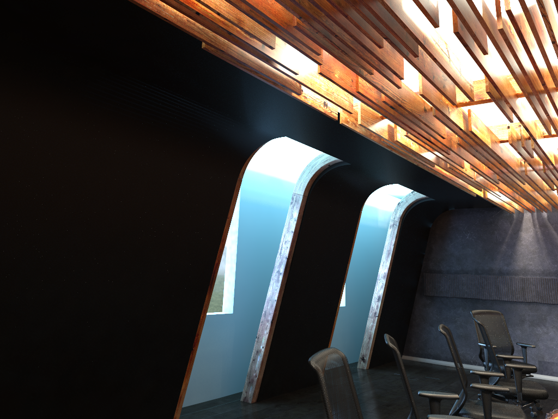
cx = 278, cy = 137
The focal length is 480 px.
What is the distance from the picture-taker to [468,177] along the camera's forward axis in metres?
6.29

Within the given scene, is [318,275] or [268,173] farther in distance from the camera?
[268,173]

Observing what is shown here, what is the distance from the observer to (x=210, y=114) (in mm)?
4469

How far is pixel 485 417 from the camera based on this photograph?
12.7 ft

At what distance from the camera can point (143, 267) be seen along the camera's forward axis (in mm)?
4518

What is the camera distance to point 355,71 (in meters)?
3.10

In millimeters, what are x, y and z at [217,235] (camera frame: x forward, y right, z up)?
(5236, -672, -1075)

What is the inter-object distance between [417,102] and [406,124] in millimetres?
237

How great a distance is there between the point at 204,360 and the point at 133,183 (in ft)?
10.3

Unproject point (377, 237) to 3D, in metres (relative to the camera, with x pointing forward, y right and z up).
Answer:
(10.86, 2.24, -2.27)

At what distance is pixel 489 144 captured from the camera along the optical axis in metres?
4.70

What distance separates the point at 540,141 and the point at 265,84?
9.41 feet

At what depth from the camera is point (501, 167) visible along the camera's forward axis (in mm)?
5726

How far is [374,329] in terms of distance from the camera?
877cm

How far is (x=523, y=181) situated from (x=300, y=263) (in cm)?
319

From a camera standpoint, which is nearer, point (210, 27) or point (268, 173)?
point (210, 27)

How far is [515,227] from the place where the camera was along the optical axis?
9298 mm

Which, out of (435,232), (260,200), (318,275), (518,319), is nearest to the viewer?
(318,275)

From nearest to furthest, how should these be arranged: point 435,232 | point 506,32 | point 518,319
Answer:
point 506,32 < point 518,319 < point 435,232

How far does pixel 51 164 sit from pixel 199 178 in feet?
5.07

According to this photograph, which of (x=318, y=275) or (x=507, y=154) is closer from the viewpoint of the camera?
(x=507, y=154)

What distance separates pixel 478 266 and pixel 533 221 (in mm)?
1379

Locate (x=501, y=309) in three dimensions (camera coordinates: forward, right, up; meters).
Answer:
(9.11, 4.24, -3.26)
